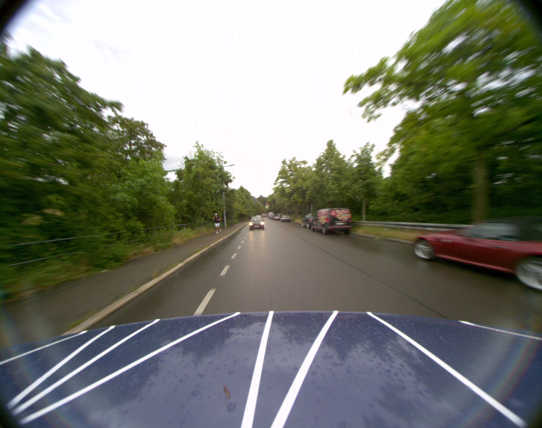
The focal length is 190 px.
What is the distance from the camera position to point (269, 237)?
14.2 metres

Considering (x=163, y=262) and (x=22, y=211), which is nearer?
(x=22, y=211)

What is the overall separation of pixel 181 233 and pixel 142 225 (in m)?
3.04

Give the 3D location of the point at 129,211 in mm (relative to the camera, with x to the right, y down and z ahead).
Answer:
(-5882, -183, 7829)

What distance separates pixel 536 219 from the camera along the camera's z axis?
7.60m

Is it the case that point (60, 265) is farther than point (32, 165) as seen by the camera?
Yes

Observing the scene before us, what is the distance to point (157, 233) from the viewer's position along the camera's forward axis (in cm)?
1140

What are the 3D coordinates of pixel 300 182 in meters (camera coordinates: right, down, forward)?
(4.28, -5.05, 28.62)

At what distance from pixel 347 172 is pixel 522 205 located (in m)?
10.9

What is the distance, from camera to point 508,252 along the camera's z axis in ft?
12.1

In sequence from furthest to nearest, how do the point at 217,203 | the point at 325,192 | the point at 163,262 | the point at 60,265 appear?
1. the point at 217,203
2. the point at 325,192
3. the point at 163,262
4. the point at 60,265

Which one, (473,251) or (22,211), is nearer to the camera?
(473,251)

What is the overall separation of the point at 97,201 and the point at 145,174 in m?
2.96

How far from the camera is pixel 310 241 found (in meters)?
11.3

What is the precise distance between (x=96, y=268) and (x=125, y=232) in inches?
93.2

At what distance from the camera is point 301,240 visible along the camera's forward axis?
1165 cm

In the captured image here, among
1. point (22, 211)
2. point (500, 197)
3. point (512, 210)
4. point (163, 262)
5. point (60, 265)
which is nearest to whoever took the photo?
point (22, 211)

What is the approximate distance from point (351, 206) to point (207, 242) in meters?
17.9

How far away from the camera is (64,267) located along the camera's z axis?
203 inches

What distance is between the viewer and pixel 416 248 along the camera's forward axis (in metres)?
5.83

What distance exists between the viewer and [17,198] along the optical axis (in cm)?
411

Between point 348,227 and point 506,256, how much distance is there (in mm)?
9688

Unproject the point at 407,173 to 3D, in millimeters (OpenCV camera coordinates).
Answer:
(6683, -2094, 9432)
